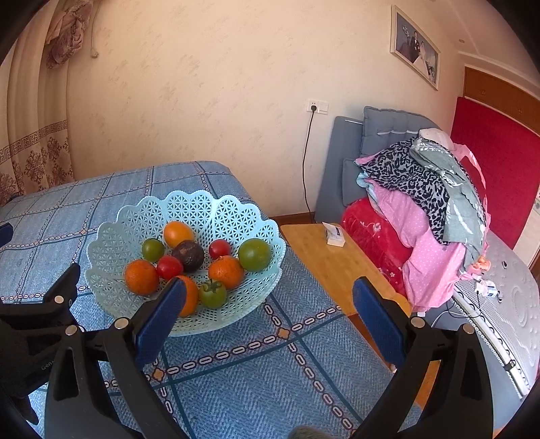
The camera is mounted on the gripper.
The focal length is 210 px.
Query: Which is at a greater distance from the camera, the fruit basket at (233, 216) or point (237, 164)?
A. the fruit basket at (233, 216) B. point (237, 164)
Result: B
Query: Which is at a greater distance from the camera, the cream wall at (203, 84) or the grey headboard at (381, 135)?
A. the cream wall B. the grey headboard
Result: B
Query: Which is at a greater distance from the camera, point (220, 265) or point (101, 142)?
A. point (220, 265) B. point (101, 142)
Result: B
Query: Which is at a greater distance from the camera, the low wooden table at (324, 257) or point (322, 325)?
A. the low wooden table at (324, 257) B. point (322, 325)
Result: A
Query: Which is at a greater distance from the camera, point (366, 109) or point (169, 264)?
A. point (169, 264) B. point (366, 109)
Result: B
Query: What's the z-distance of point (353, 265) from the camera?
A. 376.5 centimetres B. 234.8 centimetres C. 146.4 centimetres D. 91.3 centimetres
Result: D
